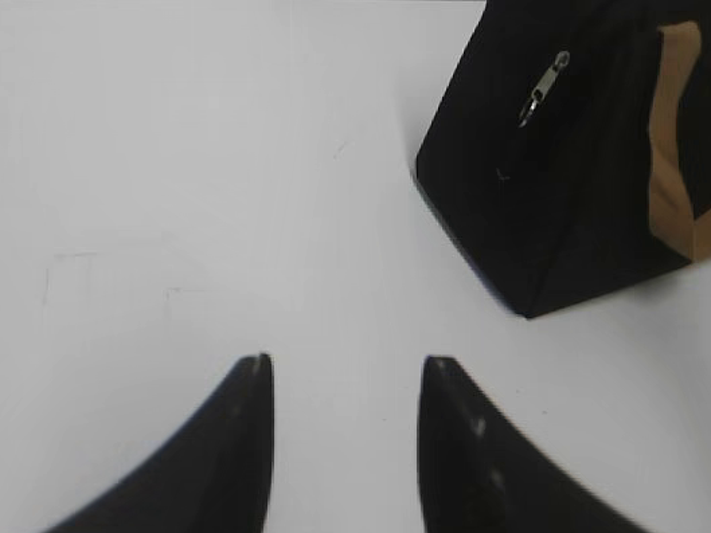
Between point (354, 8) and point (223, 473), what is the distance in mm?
687

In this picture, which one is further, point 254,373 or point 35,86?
point 35,86

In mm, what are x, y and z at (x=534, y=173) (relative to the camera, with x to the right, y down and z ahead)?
(107, -56, 397)

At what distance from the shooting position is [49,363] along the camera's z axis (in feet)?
1.315

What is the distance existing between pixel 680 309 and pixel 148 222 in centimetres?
37.9

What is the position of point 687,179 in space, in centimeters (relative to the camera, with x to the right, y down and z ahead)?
(19.0, -5.0, 38.4)

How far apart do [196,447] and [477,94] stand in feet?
1.237

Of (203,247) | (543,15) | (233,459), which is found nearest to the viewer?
(233,459)

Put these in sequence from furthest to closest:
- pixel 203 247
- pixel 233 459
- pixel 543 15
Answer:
pixel 203 247 → pixel 543 15 → pixel 233 459

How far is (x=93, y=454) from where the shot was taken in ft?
1.204

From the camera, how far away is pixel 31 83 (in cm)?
58.0

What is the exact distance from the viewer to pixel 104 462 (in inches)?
14.36

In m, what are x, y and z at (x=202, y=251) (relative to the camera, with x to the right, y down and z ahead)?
(-0.109, -0.011, 0.466)

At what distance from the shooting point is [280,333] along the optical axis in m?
0.425

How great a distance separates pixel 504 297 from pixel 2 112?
44.0 centimetres

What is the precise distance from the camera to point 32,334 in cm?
41.2

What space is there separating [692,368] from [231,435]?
1.360ft

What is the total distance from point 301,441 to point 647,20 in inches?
11.30

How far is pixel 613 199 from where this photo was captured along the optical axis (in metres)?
0.382

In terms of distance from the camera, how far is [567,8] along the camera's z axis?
13.70 inches

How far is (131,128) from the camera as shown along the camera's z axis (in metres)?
0.547

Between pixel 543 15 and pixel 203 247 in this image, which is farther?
pixel 203 247

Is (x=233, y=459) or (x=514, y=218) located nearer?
(x=233, y=459)
